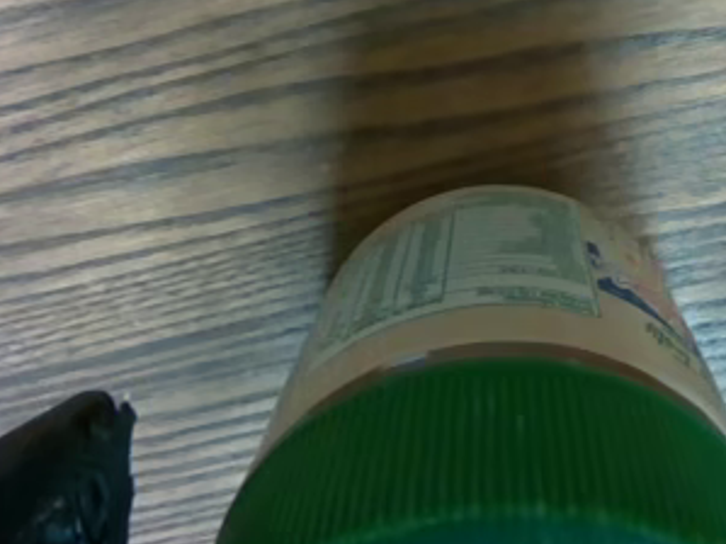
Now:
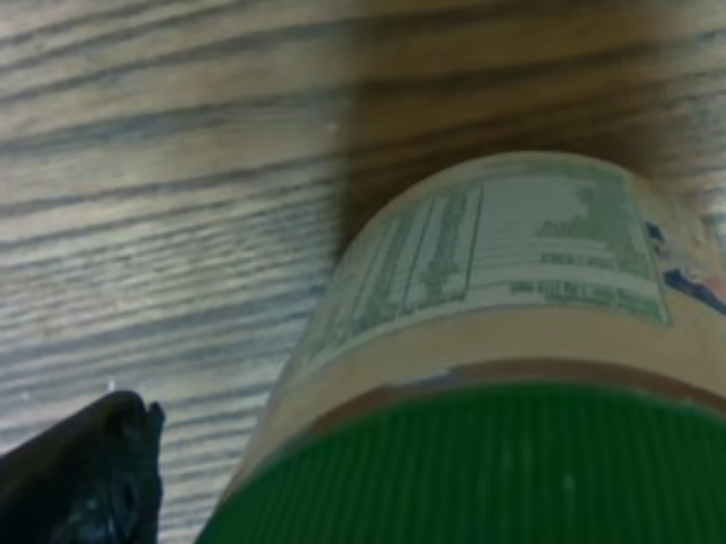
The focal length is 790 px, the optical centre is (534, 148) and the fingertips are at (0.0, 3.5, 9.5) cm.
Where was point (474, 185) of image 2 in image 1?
[447, 213]
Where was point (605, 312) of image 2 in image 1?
[550, 308]
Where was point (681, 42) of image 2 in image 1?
[616, 92]
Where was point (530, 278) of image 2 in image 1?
[492, 284]
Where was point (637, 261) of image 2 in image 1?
[576, 270]
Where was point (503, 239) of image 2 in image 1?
[471, 255]
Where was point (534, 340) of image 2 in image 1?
[494, 329]
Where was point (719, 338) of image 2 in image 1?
[639, 328]
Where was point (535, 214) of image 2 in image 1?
[496, 236]
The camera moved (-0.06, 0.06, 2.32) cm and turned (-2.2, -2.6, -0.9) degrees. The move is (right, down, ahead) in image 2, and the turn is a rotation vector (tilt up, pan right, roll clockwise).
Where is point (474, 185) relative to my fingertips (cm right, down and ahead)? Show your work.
Same point in image 1: (447, 213)
Lens distortion: small
With the camera's turn undone = (447, 213) rotated by (2.2, 2.6, 0.9) degrees = (483, 181)
Shift in x = 483 − 474 = 9 px, too small to triangulate
Depth ≈ 10.7 cm
Right of the camera = (x − centre x) × depth ÷ focal length = (474 − 534) × 10.7 ÷ 790 = -0.8 cm
Down from the camera = (y − centre y) × depth ÷ focal length = (185 − 148) × 10.7 ÷ 790 = 0.5 cm
Offset = (right, down, depth) − fingertips = (-0.8, 0.5, 10.7) − (0.0, 3.5, 9.5) = (-0.8, -3.0, 1.2) cm
If I closed now, would that point be between the fingertips? no
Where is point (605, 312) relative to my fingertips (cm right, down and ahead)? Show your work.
Same point in image 1: (550, 308)
Lens distortion: small
With the camera's turn undone = (550, 308) rotated by (2.2, 2.6, 0.9) degrees = (583, 277)
Shift in y = 277 − 312 = -35 px
Pixels from centre = 277 − 148 = 129 px
Depth = (focal length × move down − pixels from centre × move ahead) ÷ shift = (790 × 0.06 − 129 × 2.32) ÷ (-35) = (47.4 − 299.28) ÷ (-35) = -251.88 ÷ (-35) = 7.2 cm
Right of the camera = (x − centre x) × depth ÷ focal length = (605 − 534) × 7.2 ÷ 790 = 0.6 cm
Down from the camera = (y − centre y) × depth ÷ focal length = (312 − 148) × 7.2 ÷ 790 = 1.5 cm
Offset = (right, down, depth) − fingertips = (0.6, 1.5, 7.2) − (0.0, 3.5, 9.5) = (0.6, -2.0, -2.3) cm
If I closed now, would that point be between the fingertips? no
